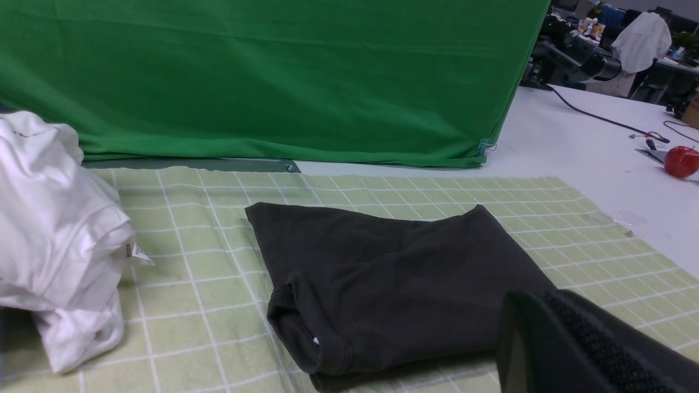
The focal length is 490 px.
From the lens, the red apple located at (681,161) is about 1.24 metres away.
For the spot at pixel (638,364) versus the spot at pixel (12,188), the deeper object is the spot at pixel (12,188).
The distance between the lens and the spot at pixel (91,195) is 0.40 metres.
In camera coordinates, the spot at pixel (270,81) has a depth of 0.65 metres.
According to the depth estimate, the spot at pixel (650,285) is 0.71 metres from the camera.
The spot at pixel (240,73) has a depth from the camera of 0.63 metres.
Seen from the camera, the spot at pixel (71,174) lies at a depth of 0.39 metres.
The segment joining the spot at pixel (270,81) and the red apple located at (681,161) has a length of 1.11 metres.
